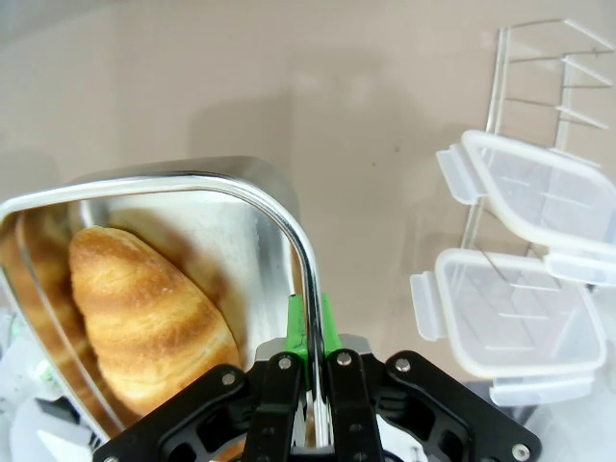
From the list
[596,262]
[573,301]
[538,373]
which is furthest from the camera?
[573,301]

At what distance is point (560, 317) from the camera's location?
27.5 cm

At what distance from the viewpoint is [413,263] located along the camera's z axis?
0.369 m

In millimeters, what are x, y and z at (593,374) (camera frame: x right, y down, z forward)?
(263, 125, 225)

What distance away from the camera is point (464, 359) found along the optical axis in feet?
0.773

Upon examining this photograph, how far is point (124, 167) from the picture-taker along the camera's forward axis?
1.128ft

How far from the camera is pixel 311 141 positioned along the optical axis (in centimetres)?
32.6

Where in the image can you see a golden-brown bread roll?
[144, 317]

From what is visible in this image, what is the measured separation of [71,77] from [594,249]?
0.520 m

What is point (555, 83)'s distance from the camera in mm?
278

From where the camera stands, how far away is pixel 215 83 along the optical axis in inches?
12.09

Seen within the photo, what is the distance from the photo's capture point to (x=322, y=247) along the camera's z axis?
36.7cm

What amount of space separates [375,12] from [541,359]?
0.341 metres

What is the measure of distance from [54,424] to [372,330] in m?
0.980

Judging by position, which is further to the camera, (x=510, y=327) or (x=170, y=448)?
(x=510, y=327)

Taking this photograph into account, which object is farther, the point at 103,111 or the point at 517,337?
the point at 103,111

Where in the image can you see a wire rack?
(540, 58)

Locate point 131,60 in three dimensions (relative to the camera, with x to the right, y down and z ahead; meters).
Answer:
(-0.183, -0.186, 0.298)

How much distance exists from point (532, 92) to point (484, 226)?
0.156 m
